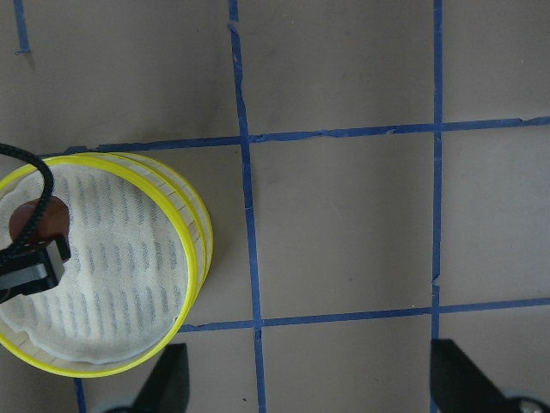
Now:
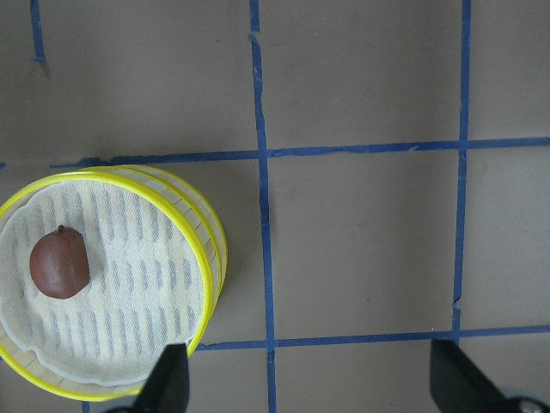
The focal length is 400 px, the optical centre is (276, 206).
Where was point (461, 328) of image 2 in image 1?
[441, 304]
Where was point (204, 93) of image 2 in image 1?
[187, 81]
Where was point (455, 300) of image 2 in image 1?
[434, 278]
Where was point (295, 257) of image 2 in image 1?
[278, 239]
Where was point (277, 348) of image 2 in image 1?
[263, 328]
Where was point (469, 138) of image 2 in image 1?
[444, 121]
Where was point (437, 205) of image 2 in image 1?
[414, 186]
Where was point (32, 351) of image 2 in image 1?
[24, 332]
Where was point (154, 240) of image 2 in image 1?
[139, 222]
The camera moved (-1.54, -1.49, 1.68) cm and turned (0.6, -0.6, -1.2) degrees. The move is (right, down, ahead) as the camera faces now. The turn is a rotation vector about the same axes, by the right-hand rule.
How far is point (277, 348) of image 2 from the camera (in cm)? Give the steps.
Match in image 1: (263, 328)
Lens distortion: small
Corrected for the turn = (263, 328) rotated by (-0.6, 0.6, 1.2) degrees = (265, 332)
Parallax in y = 332 − 348 = -16 px
Pixels from centre = 332 − 206 = 126 px
Depth = (focal length × move down − pixels from centre × move ahead) / parallax = (400 × (-1.49) − 126 × 1.68) / (-16) = (-596 − 211.68) / (-16) = -807.68 / (-16) = 50.5 cm
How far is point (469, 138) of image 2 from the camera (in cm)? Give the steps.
Match in image 1: (444, 121)
Lens distortion: small
Corrected for the turn = (444, 121) rotated by (-0.6, 0.6, 1.2) degrees = (450, 129)
Parallax in x = 450 − 469 = -19 px
Pixels from centre = 450 − 276 = 174 px
Depth = (focal length × move right − pixels from centre × move ahead) / parallax = (400 × (-1.54) − 174 × 1.68) / (-19) = (-616 − 292.32) / (-19) = -908.32 / (-19) = 47.8 cm
